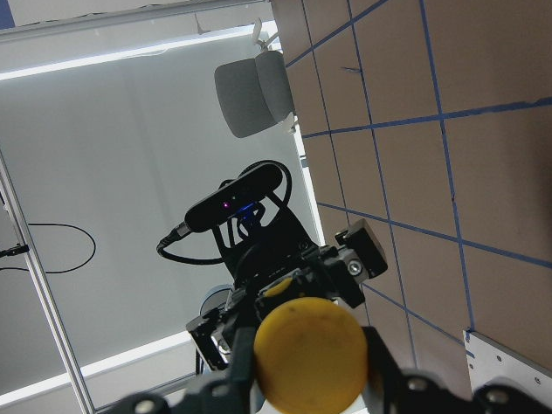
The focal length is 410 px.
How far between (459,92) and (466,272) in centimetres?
33.6

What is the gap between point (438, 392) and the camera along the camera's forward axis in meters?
0.11

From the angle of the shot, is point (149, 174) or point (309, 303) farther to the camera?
point (149, 174)

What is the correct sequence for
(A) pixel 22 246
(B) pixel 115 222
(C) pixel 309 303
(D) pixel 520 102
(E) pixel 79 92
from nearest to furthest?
(C) pixel 309 303 → (D) pixel 520 102 → (A) pixel 22 246 → (E) pixel 79 92 → (B) pixel 115 222

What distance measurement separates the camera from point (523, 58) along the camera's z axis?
1.772 feet

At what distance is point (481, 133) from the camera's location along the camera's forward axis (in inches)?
25.36

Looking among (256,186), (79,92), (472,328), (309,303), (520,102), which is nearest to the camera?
(309,303)

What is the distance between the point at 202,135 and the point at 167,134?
17.1 centimetres

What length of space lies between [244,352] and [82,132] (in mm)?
2015

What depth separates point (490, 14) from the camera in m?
0.57

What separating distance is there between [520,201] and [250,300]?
51.7 centimetres

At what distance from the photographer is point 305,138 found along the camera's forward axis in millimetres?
1357

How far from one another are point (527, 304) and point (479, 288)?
0.10 metres

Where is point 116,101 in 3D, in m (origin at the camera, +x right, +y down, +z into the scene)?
(-0.754, -0.498, 1.919)

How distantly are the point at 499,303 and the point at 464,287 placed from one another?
8.5 centimetres

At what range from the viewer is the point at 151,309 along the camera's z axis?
2.10 meters

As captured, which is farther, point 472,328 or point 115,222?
point 115,222

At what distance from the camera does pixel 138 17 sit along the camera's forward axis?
139.7cm

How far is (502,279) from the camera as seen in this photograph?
0.69m

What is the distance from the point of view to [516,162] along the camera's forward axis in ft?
1.96

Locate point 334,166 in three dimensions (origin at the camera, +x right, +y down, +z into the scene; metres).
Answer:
(0.173, -0.120, 1.194)

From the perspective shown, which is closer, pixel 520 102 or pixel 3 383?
pixel 520 102

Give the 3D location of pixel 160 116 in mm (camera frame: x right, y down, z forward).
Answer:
(-566, -442, 1984)
